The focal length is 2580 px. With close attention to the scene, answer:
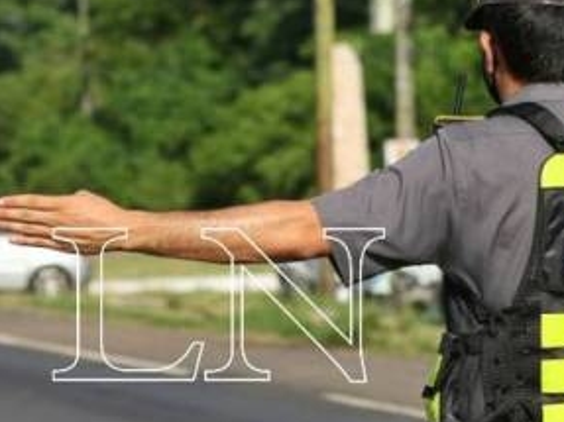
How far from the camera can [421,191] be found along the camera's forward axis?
4059 mm

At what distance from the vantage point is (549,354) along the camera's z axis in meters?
4.14

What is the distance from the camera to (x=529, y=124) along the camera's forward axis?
4.19 m

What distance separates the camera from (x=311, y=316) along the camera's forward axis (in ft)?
106

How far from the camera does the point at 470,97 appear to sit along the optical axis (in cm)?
5534

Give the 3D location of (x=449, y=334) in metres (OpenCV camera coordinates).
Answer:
(0.27, 0.20, 4.20)

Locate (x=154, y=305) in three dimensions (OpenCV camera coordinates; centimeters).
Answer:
(-191, 141, 3860)

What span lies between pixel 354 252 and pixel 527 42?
1.63 ft

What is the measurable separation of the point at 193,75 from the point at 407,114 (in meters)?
37.9

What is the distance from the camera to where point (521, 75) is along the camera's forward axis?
4294 mm

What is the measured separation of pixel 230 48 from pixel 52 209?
75372 mm

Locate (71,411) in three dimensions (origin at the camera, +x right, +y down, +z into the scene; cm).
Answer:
(-155, 148, 1899)

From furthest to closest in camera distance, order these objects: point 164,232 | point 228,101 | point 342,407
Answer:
point 228,101 > point 342,407 > point 164,232

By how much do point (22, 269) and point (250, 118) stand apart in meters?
26.3

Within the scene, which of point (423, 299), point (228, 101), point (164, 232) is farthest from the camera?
point (228, 101)

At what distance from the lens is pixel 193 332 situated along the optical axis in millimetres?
30866

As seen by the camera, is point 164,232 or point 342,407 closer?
point 164,232

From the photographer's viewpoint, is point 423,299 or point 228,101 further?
point 228,101

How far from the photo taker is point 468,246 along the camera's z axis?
13.5 ft

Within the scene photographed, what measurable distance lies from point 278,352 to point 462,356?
22576 mm

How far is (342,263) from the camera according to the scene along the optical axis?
408 centimetres

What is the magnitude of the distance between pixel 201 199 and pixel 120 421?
56.9 metres

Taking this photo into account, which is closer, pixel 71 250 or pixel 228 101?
pixel 71 250
